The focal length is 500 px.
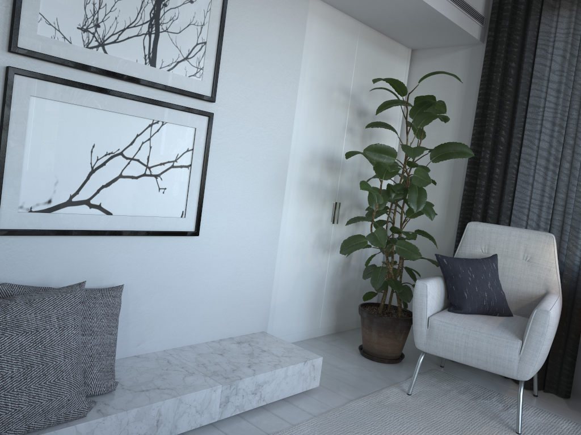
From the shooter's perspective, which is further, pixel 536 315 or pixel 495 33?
pixel 495 33

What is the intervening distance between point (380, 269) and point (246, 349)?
2.78 ft

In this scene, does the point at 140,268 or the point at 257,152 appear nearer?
the point at 140,268

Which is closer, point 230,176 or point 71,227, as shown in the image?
point 71,227

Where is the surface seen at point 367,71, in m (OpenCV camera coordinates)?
(0.47, -0.77, 3.05)

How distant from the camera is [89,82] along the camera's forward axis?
1730mm

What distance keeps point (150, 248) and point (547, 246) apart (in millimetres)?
1910

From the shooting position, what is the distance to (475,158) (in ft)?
9.63

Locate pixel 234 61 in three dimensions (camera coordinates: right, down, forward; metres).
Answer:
(-0.24, -0.59, 2.17)

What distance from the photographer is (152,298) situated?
202 centimetres

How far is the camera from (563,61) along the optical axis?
8.53 feet

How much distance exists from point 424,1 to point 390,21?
37 centimetres

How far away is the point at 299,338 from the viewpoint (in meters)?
2.91

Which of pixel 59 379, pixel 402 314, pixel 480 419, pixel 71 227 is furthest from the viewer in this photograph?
pixel 402 314

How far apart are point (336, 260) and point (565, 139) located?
1.40 metres

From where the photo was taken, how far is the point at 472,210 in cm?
287

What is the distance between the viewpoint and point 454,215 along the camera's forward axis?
123 inches

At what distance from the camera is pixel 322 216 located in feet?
9.53

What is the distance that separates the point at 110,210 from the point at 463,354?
5.24ft

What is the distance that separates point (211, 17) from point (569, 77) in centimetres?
185

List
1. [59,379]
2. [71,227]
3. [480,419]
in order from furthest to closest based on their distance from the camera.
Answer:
[480,419] > [71,227] > [59,379]

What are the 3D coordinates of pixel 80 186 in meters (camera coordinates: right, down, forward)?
(-0.72, -0.04, 1.73)

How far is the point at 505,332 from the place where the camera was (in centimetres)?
216
